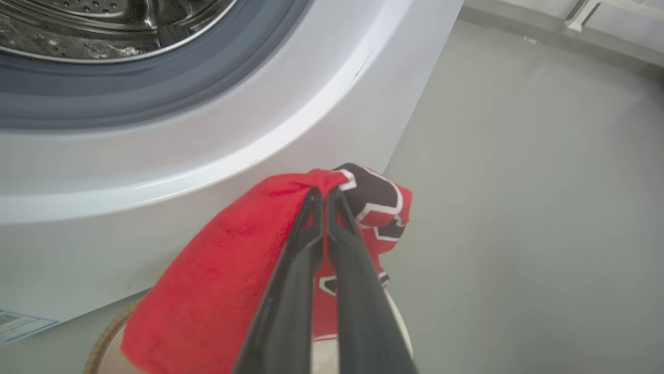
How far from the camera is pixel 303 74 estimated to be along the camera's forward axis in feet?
0.813

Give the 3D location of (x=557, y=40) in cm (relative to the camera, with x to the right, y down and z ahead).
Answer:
(113.5, -70.3, 121.8)

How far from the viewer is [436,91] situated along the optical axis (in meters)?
0.833

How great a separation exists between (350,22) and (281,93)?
3.58 inches

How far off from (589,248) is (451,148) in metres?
0.370

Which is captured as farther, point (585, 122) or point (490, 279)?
point (585, 122)

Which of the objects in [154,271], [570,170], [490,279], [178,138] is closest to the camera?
[178,138]

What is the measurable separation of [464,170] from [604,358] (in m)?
0.429

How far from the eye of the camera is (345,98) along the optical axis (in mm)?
269

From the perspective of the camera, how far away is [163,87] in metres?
0.198

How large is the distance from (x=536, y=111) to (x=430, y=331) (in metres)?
0.815

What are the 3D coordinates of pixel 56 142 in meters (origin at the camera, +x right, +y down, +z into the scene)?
(-0.212, -0.030, 0.189)

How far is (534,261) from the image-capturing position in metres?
0.510

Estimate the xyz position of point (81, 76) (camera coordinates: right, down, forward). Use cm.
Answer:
(-19.8, -8.4, 19.5)

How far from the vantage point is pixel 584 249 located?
1.763 feet

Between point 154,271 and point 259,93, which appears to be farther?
point 154,271

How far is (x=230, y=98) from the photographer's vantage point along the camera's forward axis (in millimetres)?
232

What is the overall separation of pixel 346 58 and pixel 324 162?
0.442ft

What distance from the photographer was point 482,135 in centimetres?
72.6

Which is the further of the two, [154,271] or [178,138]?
[154,271]

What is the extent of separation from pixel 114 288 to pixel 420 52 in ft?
1.629

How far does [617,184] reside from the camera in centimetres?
67.0

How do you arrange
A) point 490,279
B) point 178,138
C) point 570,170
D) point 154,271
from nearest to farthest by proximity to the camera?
point 178,138
point 154,271
point 490,279
point 570,170
